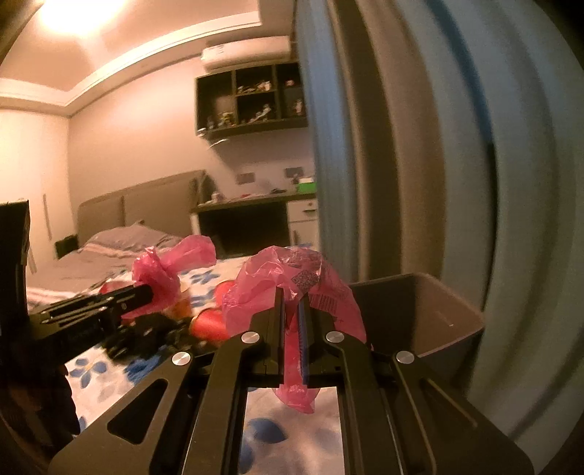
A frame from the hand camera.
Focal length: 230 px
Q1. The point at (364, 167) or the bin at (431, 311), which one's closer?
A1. bin at (431, 311)

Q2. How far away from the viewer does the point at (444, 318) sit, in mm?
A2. 346

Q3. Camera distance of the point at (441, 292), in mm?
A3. 360

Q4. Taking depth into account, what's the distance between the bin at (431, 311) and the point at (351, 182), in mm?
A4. 425

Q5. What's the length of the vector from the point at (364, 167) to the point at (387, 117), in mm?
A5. 140

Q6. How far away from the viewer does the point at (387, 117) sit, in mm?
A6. 438

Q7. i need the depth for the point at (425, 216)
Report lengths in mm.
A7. 400

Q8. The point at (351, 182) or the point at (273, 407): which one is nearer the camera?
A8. point at (273, 407)

